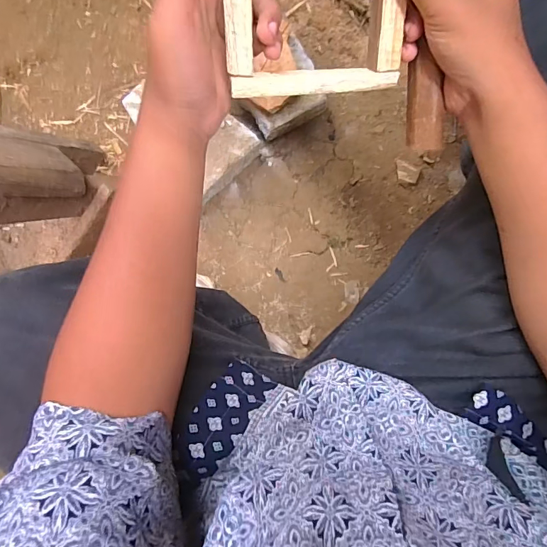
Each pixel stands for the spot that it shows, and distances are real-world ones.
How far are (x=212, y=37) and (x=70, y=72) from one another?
604 mm

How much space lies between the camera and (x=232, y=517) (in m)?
0.264

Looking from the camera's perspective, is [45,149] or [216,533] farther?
[45,149]

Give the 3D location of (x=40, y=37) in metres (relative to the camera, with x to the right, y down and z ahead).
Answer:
(-0.445, -0.454, 0.731)

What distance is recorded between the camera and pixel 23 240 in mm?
802

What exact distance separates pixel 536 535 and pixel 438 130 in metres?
0.261

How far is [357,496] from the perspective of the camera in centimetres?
26.2

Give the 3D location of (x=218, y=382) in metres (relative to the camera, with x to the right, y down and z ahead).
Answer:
(-0.049, 0.093, 0.362)

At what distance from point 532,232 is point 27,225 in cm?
84.6

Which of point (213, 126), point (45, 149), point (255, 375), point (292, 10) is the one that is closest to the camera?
point (213, 126)

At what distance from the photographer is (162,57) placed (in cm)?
23.3

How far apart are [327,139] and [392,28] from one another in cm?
40.0

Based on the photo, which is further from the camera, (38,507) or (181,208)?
(181,208)

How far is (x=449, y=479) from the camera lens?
0.287 m

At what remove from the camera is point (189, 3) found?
0.730ft

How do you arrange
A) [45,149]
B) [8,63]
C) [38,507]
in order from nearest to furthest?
1. [38,507]
2. [45,149]
3. [8,63]

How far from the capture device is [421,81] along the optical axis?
11.43 inches

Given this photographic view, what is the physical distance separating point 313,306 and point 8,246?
0.620 metres

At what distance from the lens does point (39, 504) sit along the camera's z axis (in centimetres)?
21.0

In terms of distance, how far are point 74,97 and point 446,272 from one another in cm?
72.7

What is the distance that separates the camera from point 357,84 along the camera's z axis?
28.7cm

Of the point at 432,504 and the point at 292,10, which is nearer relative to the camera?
the point at 432,504

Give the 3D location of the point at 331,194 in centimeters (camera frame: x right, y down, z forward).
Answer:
(9.8, -14.0, 67.5)
